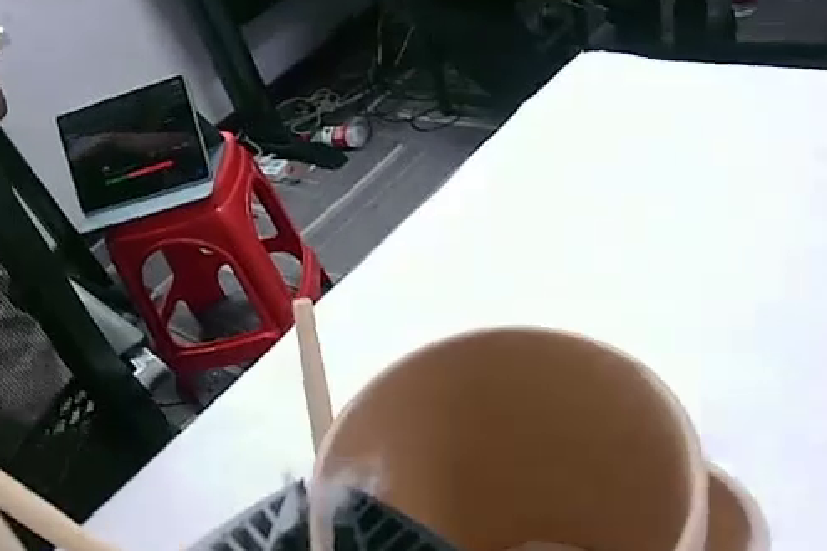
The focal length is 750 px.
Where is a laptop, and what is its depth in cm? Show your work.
Position in the image: (136, 151)
Edge pixels: (72, 174), (202, 133)
Span in the image = √((202 - 72)² + (174 - 133)²) = 136 px
Physical span ≈ 23.9 cm
Depth = focal length · physical span / span in the image = 750 · 23.9 / 136 = 131.8 cm
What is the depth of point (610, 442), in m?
0.173
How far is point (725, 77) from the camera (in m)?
0.521
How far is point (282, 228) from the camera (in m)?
1.591
